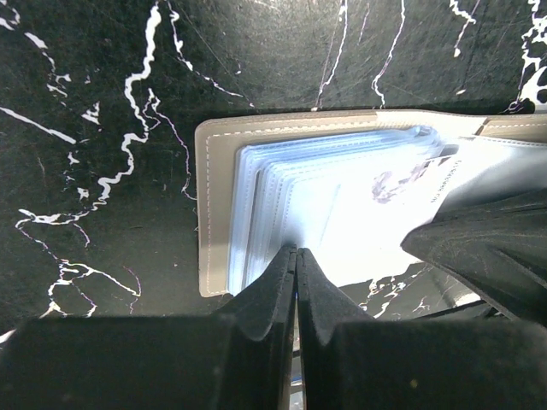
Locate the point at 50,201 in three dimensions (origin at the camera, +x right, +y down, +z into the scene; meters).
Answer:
(-0.066, -0.001, 0.115)

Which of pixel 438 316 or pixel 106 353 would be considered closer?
pixel 106 353

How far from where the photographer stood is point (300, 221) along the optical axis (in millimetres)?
136

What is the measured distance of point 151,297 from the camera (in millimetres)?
173

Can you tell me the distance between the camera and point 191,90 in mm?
98

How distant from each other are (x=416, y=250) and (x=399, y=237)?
0.010 meters

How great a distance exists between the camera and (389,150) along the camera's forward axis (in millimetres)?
121

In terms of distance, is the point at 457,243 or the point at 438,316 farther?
the point at 438,316

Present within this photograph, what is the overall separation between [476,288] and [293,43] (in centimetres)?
13.6

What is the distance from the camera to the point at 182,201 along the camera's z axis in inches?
5.11

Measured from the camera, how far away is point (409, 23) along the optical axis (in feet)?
0.325

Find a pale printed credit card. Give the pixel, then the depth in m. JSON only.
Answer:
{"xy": [423, 183], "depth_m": 0.141}

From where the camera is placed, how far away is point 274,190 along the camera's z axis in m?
0.123

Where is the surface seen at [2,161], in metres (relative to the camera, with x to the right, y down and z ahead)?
(-0.070, -0.011, 0.100)

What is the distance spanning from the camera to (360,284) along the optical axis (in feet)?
0.758

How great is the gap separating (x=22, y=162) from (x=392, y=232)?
0.137 m

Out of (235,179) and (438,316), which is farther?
(438,316)

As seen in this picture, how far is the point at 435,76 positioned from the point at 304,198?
5.8cm
